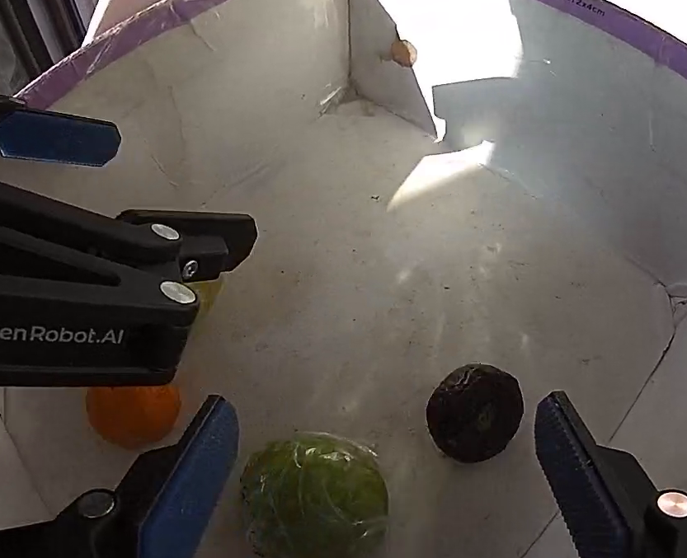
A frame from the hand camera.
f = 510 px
Which is farther away in this picture, point column 173, row 494 or point column 160, row 424?

Point column 160, row 424 sits farther back.

what depth is point column 567, row 93 at

I'd say 20.7 centimeters.

how much further is point column 308, row 280 than point column 483, row 480 from the cam

It's 6.0 centimeters deeper.

how far apart point column 664, row 15 and point column 483, row 480

About 35.8 centimeters, straight-line.

camera to point column 664, row 15 distance pls

Close to 29.4 centimeters.

Depth to point column 96, row 202, please.

About 22.8 centimeters.

Measure how far point column 567, row 93 and point column 308, row 280 are from each other.

I get 15.2 centimeters.

